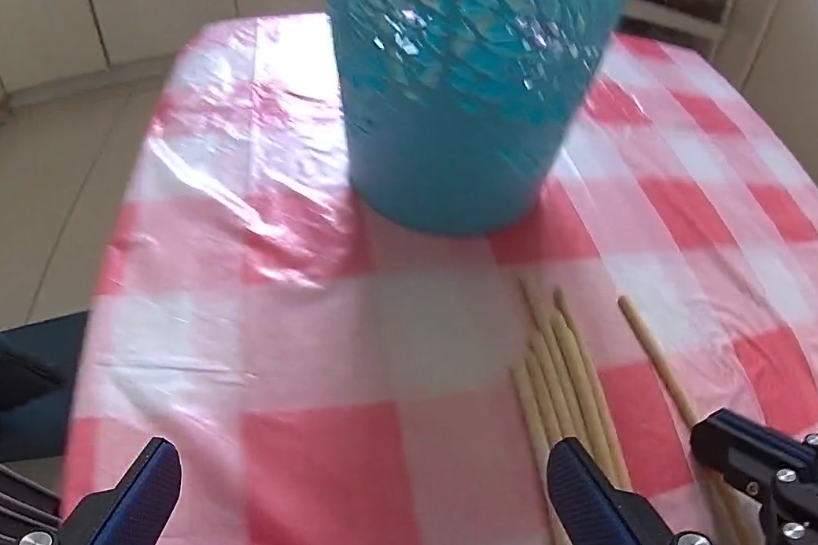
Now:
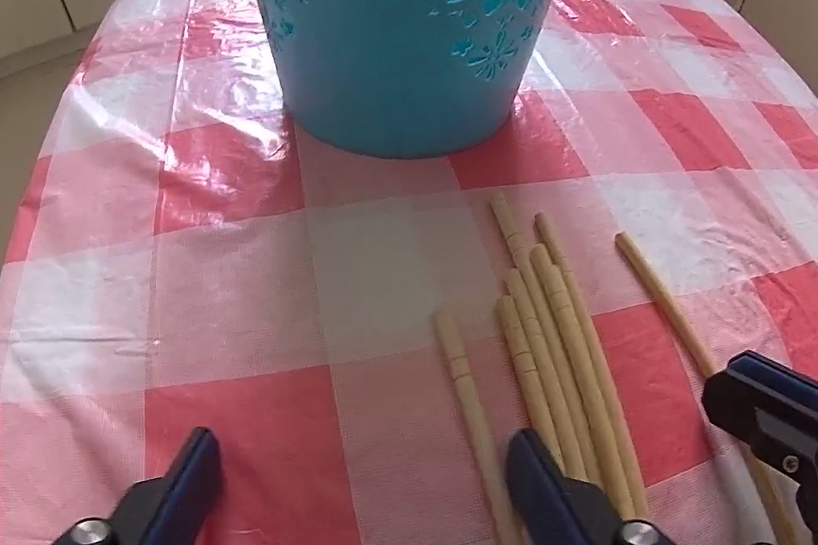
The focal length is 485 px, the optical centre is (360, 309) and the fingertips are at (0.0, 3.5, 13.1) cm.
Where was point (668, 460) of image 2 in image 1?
[654, 483]
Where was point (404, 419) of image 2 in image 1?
[455, 444]
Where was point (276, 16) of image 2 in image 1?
[361, 113]
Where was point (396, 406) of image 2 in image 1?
[450, 434]
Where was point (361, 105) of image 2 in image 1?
[423, 192]
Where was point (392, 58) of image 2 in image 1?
[454, 158]
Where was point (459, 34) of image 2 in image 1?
[508, 143]
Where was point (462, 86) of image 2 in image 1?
[504, 182]
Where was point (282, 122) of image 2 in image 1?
[349, 196]
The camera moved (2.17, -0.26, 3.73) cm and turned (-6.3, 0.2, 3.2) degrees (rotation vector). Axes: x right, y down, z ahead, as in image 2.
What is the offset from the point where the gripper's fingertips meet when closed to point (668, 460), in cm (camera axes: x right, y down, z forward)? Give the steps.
Match in image 1: (654, 483)
Lens distortion: too large to triangulate
Depth ≈ 11.6 cm
Right of the camera ≈ 9.0 cm
Down from the camera ≈ 4.4 cm
From the fingertips = (right, down, depth) − fingertips = (9.0, 4.4, 11.6) − (0.0, 3.5, 13.1) = (9.0, 0.9, -1.5) cm
Between the fingers? no
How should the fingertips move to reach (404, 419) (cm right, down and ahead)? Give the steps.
Match in image 1: (455, 444)
Lens distortion: small
Without the rotation = (455, 444) rotated by (6.3, -0.2, -3.2) degrees = (457, 383)
Shift in x = 457 − 404 = 53 px
Pixels from centre = 457 − 360 = 97 px
Depth = (focal length × move right − pixels from centre × move ahead) ÷ shift = (485 × 2.17 − 97 × 3.73) ÷ 53 = (1052.45 − 361.81) ÷ 53 = 690.64 ÷ 53 = 13.0 cm
Right of the camera = (x − centre x) × depth ÷ focal length = (404 − 360) × 13.0 ÷ 485 = 1.2 cm
Down from the camera = (y − centre y) × depth ÷ focal length = (419 − 309) × 13.0 ÷ 485 = 2.9 cm
From the fingertips = (right, down, depth) − fingertips = (1.2, 2.9, 13.0) − (0.0, 3.5, 13.1) = (1.2, -0.6, -0.1) cm
Between the fingers? yes
